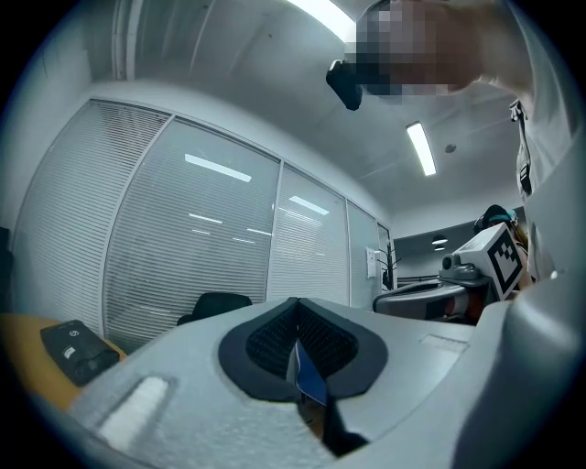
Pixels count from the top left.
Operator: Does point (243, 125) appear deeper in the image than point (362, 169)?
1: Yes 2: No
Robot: 2
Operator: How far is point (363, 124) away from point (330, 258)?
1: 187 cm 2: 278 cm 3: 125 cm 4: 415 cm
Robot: 1
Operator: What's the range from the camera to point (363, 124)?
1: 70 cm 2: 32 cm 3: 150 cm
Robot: 3
